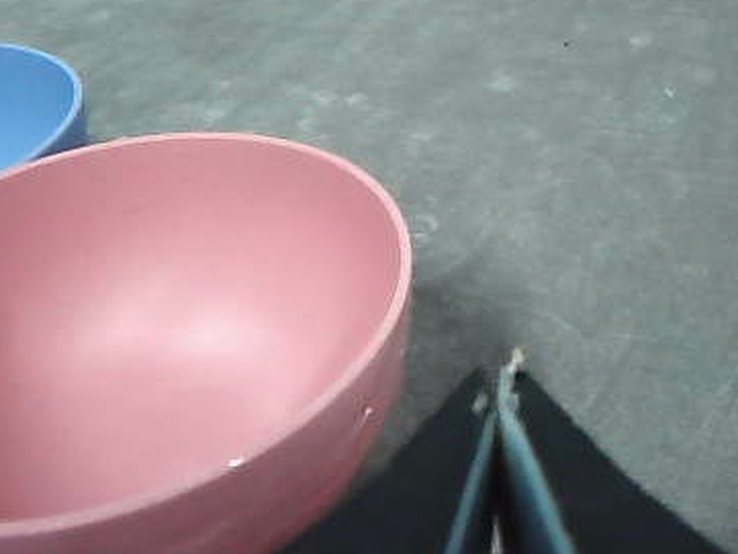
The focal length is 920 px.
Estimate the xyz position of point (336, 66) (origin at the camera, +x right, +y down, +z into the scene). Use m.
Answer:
(-0.018, -0.115, 0.502)

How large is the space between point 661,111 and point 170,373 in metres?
0.259

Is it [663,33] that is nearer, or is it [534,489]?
[534,489]

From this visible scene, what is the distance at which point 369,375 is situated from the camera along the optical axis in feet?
0.632

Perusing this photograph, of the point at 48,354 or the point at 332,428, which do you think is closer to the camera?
the point at 332,428

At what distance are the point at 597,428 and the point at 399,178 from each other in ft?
0.535

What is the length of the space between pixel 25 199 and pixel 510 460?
206mm

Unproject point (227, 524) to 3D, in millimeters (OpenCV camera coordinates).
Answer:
(-25, 45, 177)

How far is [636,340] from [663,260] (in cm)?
4.6

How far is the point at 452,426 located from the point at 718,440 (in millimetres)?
185

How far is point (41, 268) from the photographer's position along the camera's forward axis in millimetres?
283

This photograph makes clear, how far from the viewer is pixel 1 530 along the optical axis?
16.3 centimetres

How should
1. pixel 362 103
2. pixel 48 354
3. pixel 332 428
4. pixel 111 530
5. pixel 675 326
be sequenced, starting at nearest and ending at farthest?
pixel 111 530 < pixel 332 428 < pixel 48 354 < pixel 675 326 < pixel 362 103

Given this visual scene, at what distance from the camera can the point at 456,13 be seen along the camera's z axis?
21.33 inches

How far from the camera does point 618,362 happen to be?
0.296 meters

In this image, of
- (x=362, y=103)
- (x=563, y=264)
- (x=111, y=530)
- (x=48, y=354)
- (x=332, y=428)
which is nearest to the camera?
(x=111, y=530)

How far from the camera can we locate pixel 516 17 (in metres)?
0.527

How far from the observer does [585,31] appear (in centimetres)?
50.0

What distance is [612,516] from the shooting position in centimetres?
8.8

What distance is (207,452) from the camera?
0.897ft

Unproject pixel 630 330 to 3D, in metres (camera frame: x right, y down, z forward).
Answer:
(0.089, 0.019, 0.307)

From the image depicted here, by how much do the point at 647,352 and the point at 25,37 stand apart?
440 mm

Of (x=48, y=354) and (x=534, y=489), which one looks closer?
(x=534, y=489)
